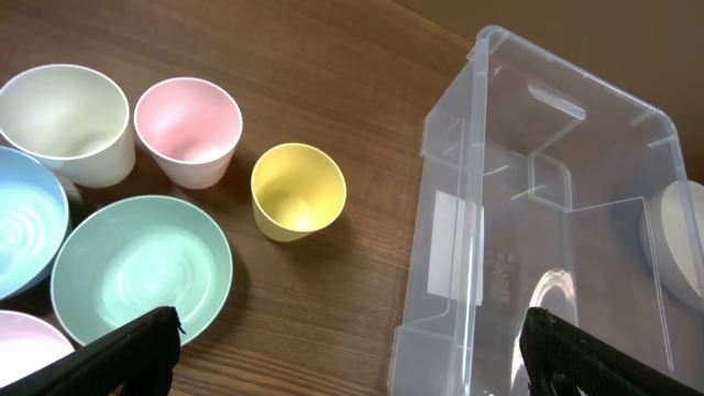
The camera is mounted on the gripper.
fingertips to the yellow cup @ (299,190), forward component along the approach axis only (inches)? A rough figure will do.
10
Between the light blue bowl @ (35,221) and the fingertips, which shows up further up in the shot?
The light blue bowl @ (35,221)
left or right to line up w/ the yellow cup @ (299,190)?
left
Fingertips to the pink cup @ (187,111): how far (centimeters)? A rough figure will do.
28
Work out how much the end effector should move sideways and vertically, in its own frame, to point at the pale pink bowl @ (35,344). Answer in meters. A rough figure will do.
0.23 to the left, then 0.13 down
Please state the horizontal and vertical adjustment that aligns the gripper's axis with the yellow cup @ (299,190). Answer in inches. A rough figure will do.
2 to the left, then 3 down
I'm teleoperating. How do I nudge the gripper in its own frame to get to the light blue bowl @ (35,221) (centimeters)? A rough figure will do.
26 to the left, then 7 down, then 18 forward
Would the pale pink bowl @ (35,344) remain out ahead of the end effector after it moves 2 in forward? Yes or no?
Yes
